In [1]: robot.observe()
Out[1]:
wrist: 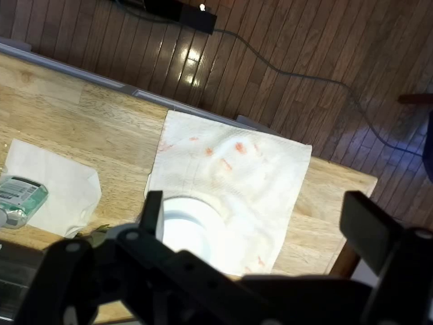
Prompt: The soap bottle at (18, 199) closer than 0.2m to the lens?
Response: Nope.

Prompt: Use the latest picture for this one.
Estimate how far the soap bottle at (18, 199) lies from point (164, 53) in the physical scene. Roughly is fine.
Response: Around 1.06m, point to point.

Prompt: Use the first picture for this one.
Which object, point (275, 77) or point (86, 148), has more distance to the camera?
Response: Point (275, 77) is farther.

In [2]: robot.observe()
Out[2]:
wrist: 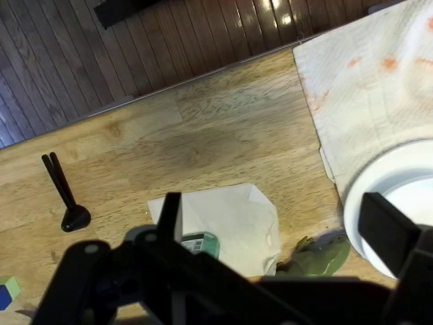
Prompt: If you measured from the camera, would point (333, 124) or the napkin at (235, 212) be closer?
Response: Point (333, 124), by the look of it.

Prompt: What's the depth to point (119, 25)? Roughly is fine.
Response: Its depth is about 1.25m.

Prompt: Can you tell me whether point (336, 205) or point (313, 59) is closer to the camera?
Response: Point (313, 59), I think.

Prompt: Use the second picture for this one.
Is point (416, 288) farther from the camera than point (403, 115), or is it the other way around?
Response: Point (403, 115).

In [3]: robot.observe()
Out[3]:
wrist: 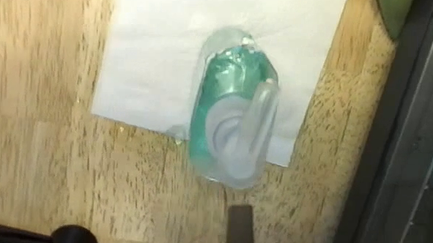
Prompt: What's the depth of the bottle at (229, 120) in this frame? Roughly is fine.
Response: Close to 0.25m.

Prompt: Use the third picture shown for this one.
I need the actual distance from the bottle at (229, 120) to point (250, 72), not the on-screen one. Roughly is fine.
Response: I'd say 0.03m.

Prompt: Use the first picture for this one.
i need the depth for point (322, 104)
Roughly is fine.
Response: I'd say 1.56m.

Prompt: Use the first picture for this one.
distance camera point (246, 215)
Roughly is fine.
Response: It's 0.62m away.

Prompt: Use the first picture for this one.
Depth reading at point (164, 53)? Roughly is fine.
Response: Somewhere near 1.40m.

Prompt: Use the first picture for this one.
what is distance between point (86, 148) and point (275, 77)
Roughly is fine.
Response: My estimate is 1.12m.

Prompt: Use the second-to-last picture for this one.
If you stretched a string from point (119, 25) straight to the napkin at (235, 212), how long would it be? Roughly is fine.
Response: approx 1.08m

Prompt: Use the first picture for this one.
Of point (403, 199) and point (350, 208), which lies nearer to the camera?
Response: The nearer one is point (350, 208).

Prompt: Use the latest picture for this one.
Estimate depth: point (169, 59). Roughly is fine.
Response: About 0.37m from the camera.

